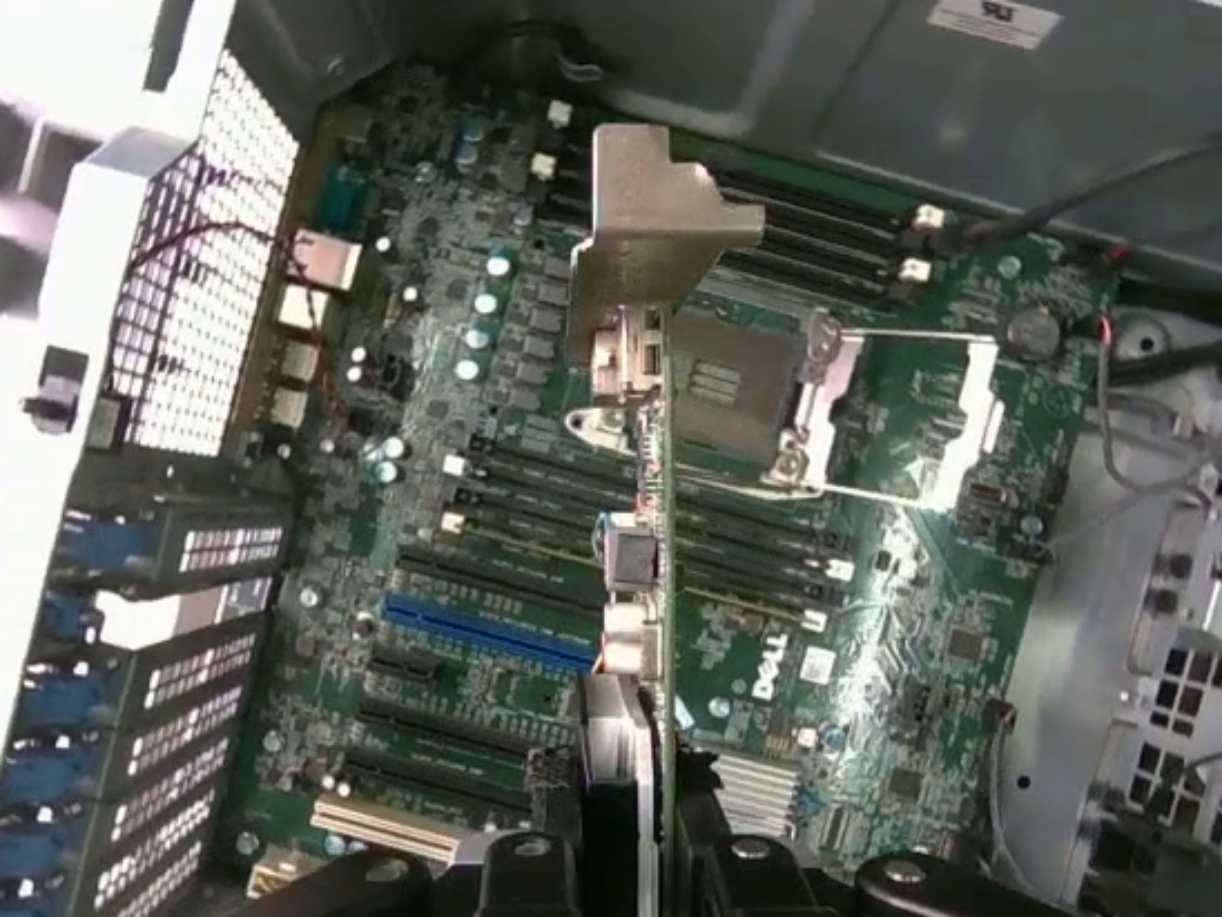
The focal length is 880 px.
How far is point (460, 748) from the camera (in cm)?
34.1
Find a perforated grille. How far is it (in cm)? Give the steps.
Location: (172, 349)
Edges: (152, 445), (248, 78)
Size in the image = sqrt((248 - 152)^2 + (445 - 78)^2) = 379 px
Real size: about 11.0 cm
Depth = focal length * real size / size in the image = 880 * 11.0 / 379 = 25.5 cm
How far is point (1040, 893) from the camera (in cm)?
35.7
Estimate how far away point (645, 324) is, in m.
0.146
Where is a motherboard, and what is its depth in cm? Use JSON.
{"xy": [852, 605], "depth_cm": 34.1}
